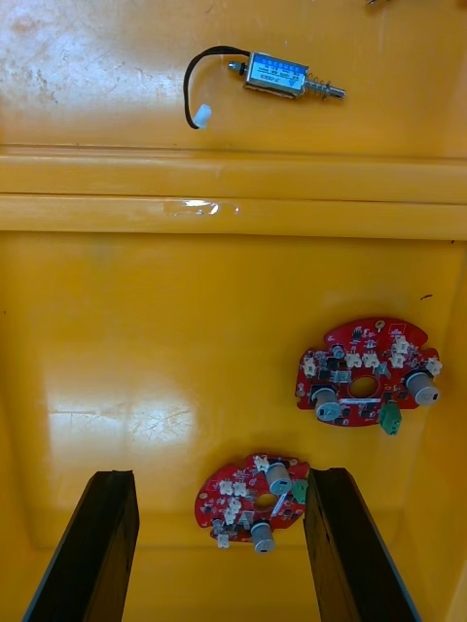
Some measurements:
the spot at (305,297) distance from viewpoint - 9.5 inches
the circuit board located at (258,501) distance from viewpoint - 11.3 inches
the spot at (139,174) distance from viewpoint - 6.1 inches
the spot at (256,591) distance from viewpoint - 11.7 inches
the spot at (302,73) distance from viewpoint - 7.3 inches
